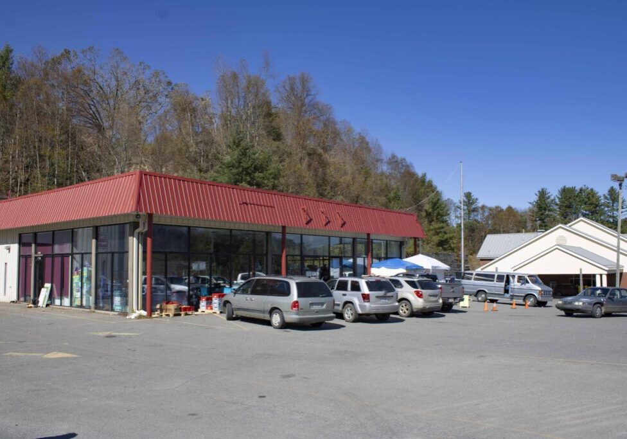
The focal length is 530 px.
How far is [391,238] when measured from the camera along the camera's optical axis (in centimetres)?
3562

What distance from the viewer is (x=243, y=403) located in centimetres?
809

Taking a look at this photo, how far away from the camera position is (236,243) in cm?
2531

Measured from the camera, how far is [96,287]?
23.0m

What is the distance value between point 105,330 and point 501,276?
81.2ft

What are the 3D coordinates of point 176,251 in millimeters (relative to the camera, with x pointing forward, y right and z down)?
(22500, -5768, 1357)

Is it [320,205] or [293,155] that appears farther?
[293,155]

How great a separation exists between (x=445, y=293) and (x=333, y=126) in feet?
143

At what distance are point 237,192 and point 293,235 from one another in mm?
5573

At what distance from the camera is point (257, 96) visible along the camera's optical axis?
178 ft

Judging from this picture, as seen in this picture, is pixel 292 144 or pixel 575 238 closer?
pixel 575 238

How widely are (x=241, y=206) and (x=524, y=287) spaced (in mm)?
18611

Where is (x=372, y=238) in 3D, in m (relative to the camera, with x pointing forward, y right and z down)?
(34.09, 3.80, 1.23)

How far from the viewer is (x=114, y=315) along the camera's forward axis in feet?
70.0

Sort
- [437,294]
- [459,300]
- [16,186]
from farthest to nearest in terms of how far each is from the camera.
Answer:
[16,186]
[459,300]
[437,294]

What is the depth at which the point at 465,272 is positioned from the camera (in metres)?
35.3

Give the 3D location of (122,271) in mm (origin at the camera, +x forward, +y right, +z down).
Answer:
(21781, -7817, 2128)

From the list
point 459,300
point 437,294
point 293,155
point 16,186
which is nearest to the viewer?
point 437,294

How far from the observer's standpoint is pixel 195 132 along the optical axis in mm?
56688

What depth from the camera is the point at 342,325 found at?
18859mm

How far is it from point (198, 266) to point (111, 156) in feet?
95.2

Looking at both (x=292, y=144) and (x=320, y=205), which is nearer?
(x=320, y=205)

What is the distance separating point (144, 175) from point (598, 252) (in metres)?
41.4
